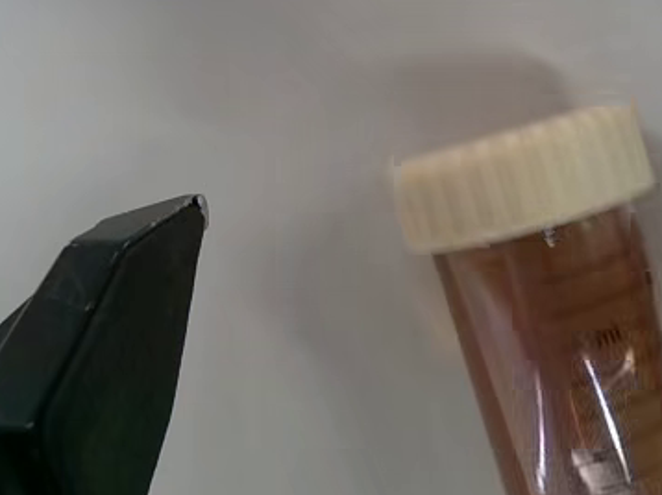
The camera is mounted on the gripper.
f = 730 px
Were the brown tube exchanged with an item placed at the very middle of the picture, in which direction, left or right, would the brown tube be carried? Left.
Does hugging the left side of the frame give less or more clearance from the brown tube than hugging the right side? More.
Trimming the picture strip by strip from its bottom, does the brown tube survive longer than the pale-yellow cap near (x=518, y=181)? No.
